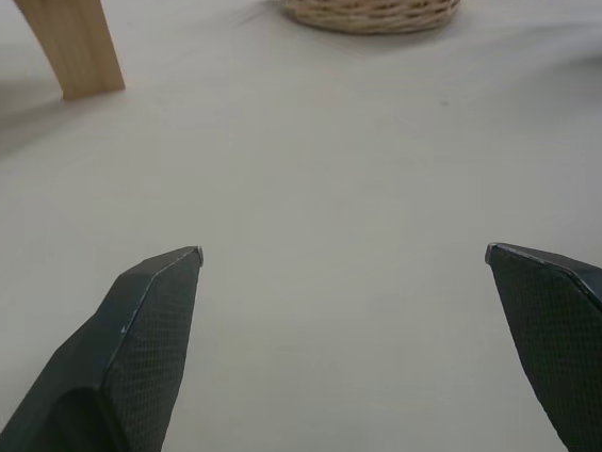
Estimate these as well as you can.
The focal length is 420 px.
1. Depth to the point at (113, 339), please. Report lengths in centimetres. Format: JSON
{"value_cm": 6.0}
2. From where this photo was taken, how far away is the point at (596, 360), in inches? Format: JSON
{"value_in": 2.6}
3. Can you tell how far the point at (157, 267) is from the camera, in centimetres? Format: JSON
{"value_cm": 7.8}
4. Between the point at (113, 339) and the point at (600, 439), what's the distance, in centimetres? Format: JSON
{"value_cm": 7.6}
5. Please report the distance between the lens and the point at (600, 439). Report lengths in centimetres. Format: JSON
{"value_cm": 6.5}
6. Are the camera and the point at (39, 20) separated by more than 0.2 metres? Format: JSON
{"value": true}
